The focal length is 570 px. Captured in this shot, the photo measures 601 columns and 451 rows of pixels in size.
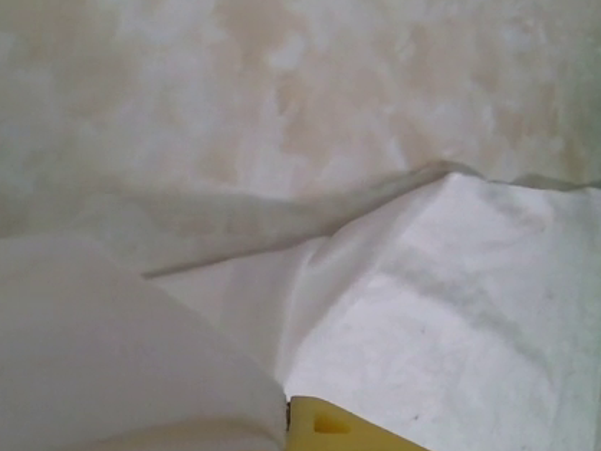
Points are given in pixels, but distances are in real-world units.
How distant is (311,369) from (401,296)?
7.2 centimetres

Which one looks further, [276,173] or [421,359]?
[421,359]

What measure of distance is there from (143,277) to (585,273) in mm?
362

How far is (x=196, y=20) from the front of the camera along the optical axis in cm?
25.0

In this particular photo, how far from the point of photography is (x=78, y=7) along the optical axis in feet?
0.722

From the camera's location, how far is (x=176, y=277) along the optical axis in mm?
249

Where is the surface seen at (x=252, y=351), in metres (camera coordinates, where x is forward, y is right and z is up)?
(0.274, -0.024, -0.061)

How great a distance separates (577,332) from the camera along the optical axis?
446mm

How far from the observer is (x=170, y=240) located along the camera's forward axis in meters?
0.248

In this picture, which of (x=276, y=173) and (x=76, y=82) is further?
(x=276, y=173)

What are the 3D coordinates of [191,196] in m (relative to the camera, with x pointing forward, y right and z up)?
(0.252, -0.049, 0.013)

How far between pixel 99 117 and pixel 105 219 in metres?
0.042

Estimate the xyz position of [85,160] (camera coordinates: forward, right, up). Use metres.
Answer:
(0.224, -0.087, 0.026)

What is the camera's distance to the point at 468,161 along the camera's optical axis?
361 millimetres

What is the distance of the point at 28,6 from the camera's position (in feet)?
0.686

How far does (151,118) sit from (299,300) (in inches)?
4.57

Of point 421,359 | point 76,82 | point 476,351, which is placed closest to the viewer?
point 76,82

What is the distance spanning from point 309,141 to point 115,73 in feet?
0.336

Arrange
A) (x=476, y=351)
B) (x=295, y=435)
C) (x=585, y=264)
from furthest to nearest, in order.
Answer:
(x=585, y=264)
(x=476, y=351)
(x=295, y=435)

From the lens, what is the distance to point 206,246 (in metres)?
0.258

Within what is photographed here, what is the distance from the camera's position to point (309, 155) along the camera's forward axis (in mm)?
290

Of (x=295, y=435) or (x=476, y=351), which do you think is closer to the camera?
(x=295, y=435)

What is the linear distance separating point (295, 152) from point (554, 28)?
242mm
